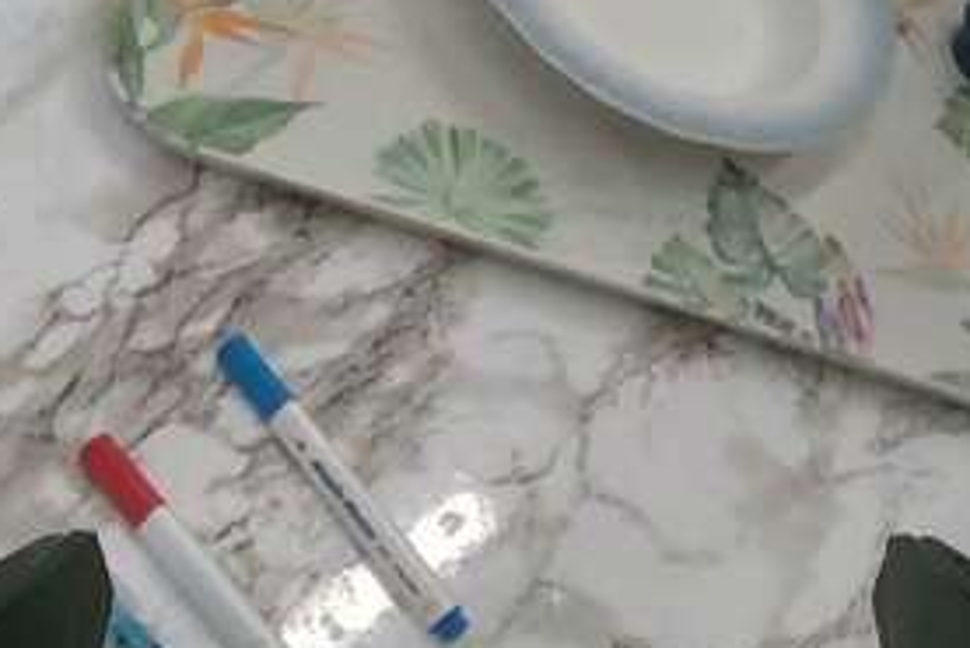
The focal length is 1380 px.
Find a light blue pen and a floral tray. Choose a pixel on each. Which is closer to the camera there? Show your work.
Light blue pen: at (386, 548), depth ≈ 43.7 cm
Floral tray: at (302, 33), depth ≈ 53.6 cm
Compare the depths: 43.7 < 53.6
Closer to the camera: light blue pen
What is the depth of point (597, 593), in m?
0.468
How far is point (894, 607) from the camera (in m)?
0.147
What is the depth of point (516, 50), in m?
0.574
